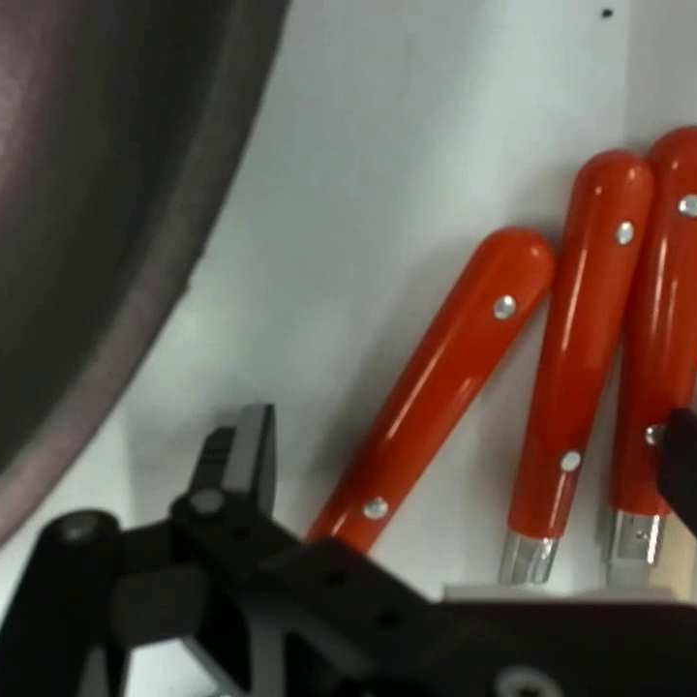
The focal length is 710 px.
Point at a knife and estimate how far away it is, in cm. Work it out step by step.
Pixel: (500, 288)
Opposite edges: (402, 372), (465, 411)
Size in pixels = √((465 - 402)² + (411 - 372)²) = 74 px
True size ≈ 1.6 cm
Distance = focal length × true size / size in pixels = 710 × 1.6 / 74 = 15.4 cm
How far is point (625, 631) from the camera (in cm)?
9.1
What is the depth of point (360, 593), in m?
0.088
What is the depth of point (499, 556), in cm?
17.2
